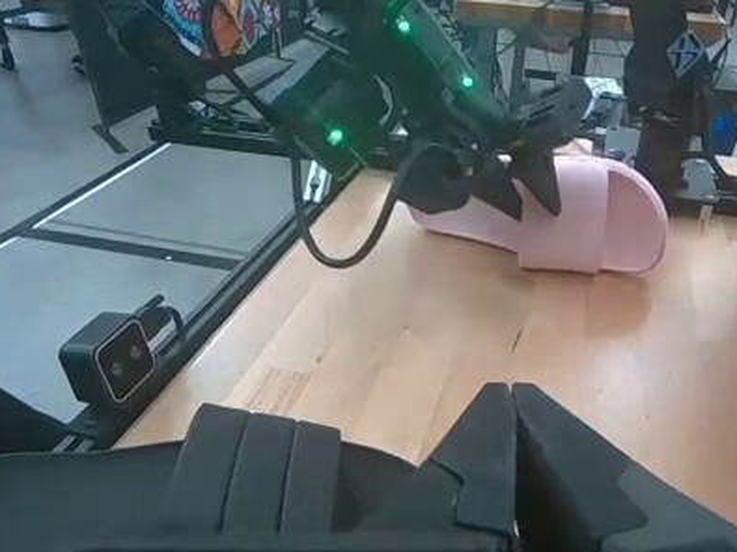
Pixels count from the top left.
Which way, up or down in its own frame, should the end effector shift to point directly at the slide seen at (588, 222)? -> down
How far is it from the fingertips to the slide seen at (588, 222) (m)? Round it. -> 0.44 metres
